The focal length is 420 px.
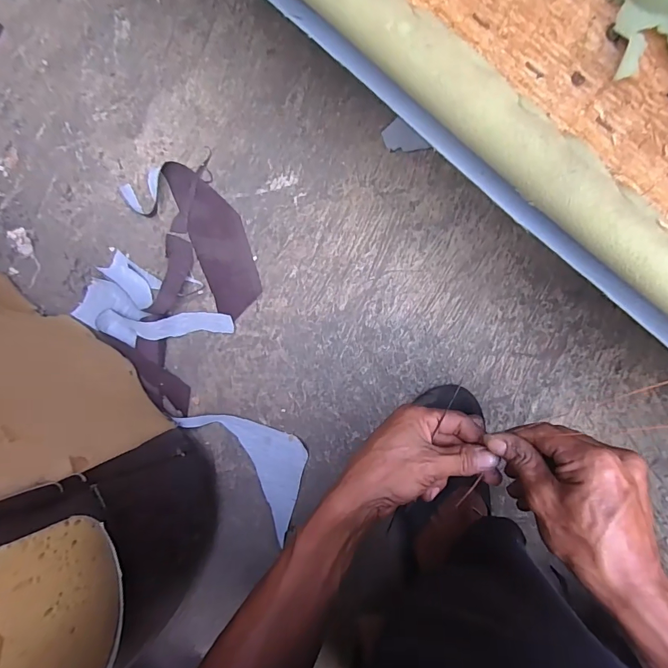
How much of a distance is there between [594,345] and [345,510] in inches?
14.30

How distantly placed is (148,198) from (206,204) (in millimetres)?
85

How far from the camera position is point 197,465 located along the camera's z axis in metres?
0.52

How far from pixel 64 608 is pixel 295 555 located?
6.42 inches

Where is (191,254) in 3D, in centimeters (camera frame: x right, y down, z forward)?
(-18.8, -10.4, 58.0)

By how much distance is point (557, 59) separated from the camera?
0.21 meters

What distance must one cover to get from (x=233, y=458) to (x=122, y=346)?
0.21 meters

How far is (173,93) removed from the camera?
0.59 metres

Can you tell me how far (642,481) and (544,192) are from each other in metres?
0.20

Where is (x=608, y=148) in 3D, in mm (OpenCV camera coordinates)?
(143, -96, 213)

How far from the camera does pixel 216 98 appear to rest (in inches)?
22.79

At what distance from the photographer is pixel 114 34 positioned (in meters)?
0.61

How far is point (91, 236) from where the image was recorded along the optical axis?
2.028ft

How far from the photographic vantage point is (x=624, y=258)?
219mm

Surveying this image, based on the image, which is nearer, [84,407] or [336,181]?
[84,407]

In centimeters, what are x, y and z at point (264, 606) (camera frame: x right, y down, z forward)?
(-5.3, 21.1, 31.2)

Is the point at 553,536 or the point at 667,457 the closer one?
the point at 553,536

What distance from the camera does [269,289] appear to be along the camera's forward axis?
56.0 cm

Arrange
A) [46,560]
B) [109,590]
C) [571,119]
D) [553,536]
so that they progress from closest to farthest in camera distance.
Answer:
1. [571,119]
2. [553,536]
3. [46,560]
4. [109,590]

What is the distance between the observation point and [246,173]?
0.57m

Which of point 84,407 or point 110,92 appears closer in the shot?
point 84,407

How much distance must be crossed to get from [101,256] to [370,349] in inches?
15.70

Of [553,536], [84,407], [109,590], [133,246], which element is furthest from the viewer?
[133,246]
